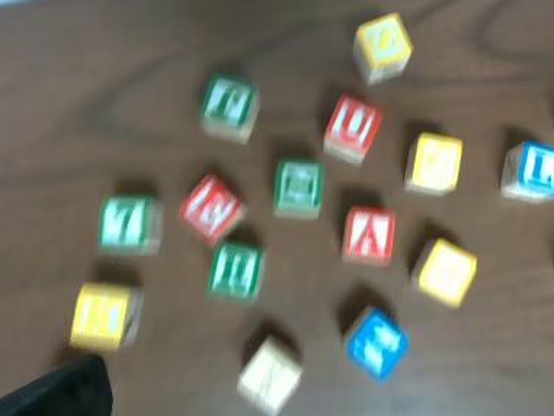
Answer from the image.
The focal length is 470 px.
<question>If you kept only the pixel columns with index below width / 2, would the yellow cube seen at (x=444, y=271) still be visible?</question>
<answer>No</answer>
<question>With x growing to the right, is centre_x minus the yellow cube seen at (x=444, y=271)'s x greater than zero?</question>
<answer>No</answer>
